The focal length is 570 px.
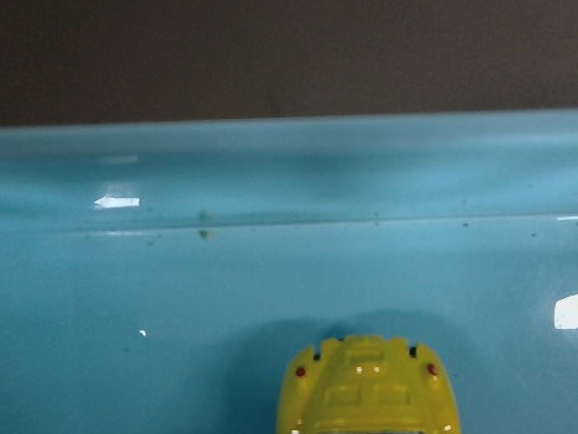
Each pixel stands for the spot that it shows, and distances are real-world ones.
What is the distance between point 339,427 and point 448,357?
0.060m

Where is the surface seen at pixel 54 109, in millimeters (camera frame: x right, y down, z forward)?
(-73, -34, 184)

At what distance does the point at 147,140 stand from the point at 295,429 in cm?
7.7

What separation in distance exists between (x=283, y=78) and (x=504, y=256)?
8.9cm

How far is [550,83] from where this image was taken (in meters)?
0.178

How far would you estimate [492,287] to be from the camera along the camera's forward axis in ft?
0.571

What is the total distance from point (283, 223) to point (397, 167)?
72mm

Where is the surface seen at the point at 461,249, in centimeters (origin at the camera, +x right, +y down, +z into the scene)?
(5.4, 1.0, 17.5)

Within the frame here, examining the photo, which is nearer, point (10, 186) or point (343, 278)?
point (10, 186)

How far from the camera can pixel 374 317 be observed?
0.175 m

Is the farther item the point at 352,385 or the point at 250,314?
the point at 250,314

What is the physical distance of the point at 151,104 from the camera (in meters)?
0.183

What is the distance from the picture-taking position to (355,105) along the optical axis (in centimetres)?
18.0

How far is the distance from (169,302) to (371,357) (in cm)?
7.0

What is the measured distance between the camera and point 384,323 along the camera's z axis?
17.5cm

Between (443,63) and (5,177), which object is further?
(443,63)

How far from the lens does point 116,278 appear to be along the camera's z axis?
7.06 inches

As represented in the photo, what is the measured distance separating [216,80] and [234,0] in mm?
26

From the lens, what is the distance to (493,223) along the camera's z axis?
0.175 m

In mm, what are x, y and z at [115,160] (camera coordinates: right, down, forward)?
(-30, -10, 102)

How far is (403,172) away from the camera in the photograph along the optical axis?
115 millimetres
